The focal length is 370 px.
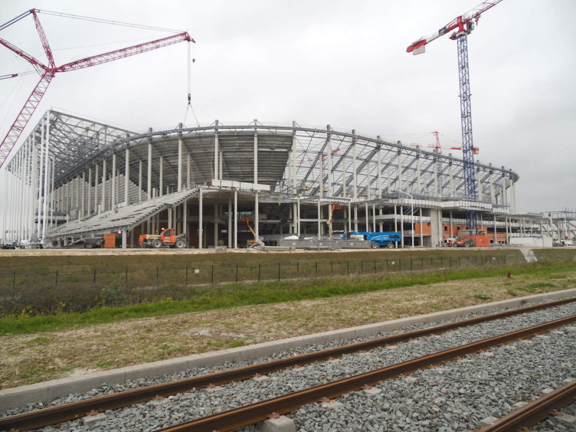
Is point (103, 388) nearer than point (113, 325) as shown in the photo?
Yes

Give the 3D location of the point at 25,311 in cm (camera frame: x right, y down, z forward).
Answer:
(-941, 342, 1338)

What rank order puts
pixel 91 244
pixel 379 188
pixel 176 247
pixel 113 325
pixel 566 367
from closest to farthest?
pixel 566 367, pixel 113 325, pixel 176 247, pixel 91 244, pixel 379 188

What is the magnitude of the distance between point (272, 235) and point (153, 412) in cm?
6881

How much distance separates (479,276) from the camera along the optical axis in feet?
84.7

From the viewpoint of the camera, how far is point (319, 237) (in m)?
66.7

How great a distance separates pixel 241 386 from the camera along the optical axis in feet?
21.6

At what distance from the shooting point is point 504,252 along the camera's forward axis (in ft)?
146

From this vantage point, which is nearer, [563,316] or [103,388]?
[103,388]

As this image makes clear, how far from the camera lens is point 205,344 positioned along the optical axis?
363 inches

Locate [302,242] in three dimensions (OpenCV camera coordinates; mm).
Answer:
(1869, 3408, 48594)

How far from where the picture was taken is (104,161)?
7838 centimetres

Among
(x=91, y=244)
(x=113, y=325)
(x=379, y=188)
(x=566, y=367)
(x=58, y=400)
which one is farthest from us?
(x=379, y=188)

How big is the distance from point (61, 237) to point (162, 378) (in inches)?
2591

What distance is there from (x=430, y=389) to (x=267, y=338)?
4607mm

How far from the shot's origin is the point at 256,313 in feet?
44.3

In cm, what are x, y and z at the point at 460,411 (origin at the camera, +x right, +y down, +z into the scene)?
(250, 283, 541)

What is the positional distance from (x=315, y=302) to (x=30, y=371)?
34.7 feet

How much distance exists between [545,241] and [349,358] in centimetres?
8973

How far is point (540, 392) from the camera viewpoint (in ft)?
19.8

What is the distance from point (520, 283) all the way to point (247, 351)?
63.1ft

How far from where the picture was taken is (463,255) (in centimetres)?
4012

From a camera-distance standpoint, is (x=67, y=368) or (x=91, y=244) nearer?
(x=67, y=368)
